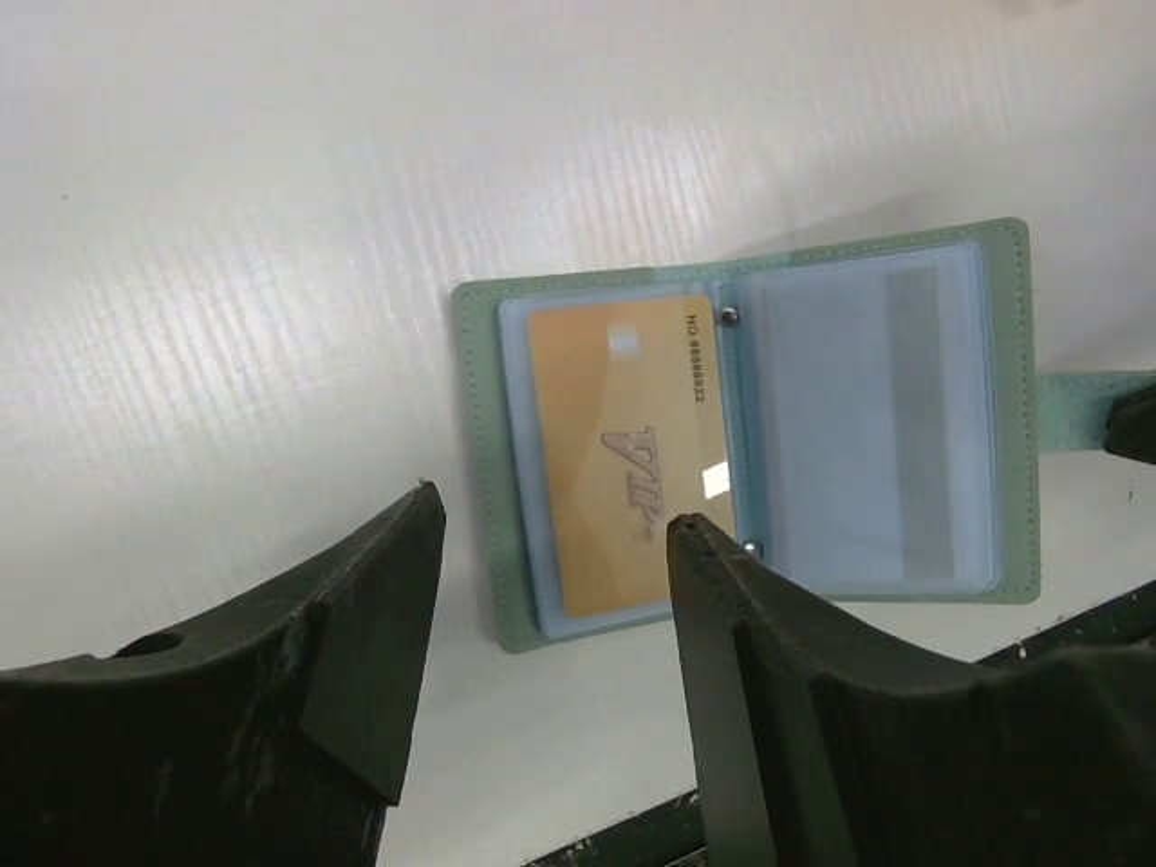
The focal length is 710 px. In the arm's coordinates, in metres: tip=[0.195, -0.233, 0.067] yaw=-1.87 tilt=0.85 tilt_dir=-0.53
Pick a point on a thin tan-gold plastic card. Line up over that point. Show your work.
Thin tan-gold plastic card: pixel (624, 452)
Where the gripper would land: (515, 501)
Error right in the picture ~ 0.030 m
Error up in the picture ~ 0.014 m
Picture right, in the arm's axes = (cos(yaw), sin(yaw)) = (cos(-1.87), sin(-1.87)) = (-0.295, -0.956)
Picture up, in the arm's axes = (-sin(yaw), cos(yaw)) = (0.956, -0.295)
Move = error right * picture right + error up * picture up = 0.030 * (-0.295, -0.956) + 0.014 * (0.956, -0.295) = (0.005, -0.033) m
Goal = tip + move = (0.195, -0.233) + (0.005, -0.033) = (0.200, -0.266) m
Length of the move = sqrt(0.005**2 + (-0.033)**2) = 0.033 m
Lined up before moving (within 0.02 m)? 0.033 >= 0.02, so no
